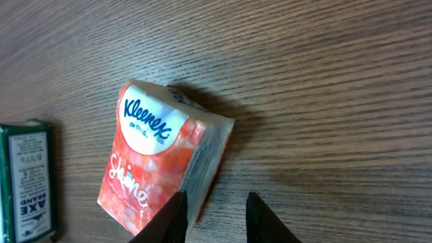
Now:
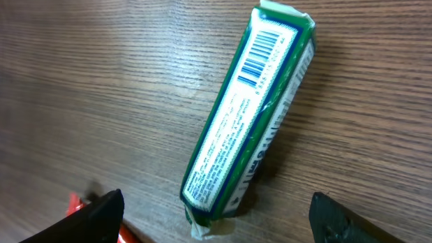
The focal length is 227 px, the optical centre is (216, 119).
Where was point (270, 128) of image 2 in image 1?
[16, 187]
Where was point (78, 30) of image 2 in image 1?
out of view
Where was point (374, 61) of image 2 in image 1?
[73, 124]
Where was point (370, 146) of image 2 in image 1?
[88, 175]
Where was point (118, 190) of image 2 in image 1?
on the gripper
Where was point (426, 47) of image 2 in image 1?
[86, 110]
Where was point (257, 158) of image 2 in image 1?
[22, 205]
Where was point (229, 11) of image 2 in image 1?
[16, 111]
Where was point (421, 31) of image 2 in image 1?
[82, 102]
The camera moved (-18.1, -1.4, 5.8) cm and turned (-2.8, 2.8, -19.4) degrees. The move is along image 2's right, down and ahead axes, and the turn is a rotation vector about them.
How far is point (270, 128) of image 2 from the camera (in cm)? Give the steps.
Same point in image 1: (16, 187)
Lens distortion: small
Corrected for the turn = (16, 187) rotated by (2.8, -2.8, 19.4) degrees = (-13, 104)
Disparity in x = -13 − 270 = -283 px
Pixels from centre = -13 − 216 = -229 px
Depth = (focal length × move right − pixels from centre × move ahead) / disparity = (227 × (-18.1) − (-229) × 5.8) / (-283) = (-4108.7 − (-1328.2)) / (-283) = -2780.5 / (-283) = 9.8 cm
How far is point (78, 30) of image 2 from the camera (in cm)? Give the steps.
Same point in image 1: out of view, so can't triangulate
Estimated depth ≈ 18.1 cm
